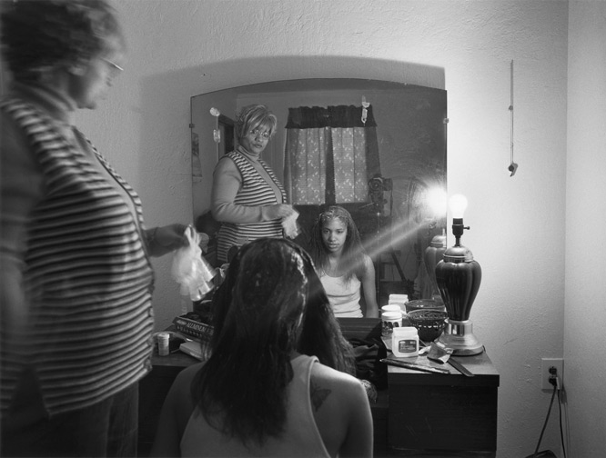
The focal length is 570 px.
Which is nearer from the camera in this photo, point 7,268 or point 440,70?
point 7,268

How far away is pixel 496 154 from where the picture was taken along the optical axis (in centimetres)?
161

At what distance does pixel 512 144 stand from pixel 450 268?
1.50 ft

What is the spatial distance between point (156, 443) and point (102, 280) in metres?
0.31

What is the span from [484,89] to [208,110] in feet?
2.58

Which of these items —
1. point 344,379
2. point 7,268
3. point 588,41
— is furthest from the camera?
point 588,41

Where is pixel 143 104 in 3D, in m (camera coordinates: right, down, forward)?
(-0.39, -0.31, 1.40)

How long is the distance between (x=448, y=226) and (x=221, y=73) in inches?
31.1

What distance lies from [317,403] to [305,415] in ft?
0.08

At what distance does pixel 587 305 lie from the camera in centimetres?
150

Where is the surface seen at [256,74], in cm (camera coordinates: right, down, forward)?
(-14, -45, 165)

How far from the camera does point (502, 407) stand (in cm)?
169

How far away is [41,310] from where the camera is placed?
63cm

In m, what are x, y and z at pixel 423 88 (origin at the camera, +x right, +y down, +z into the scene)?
(0.34, -0.39, 1.59)

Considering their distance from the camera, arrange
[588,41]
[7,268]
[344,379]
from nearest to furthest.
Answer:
[7,268] < [344,379] < [588,41]

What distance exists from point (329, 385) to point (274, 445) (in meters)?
0.11

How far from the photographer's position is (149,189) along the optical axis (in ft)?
3.75

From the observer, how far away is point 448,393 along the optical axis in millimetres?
1257

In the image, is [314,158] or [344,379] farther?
[314,158]

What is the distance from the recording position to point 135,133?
122 centimetres

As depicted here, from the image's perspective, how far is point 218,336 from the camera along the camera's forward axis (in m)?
0.83

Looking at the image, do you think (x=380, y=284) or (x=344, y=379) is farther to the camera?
(x=380, y=284)

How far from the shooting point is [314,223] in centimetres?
157
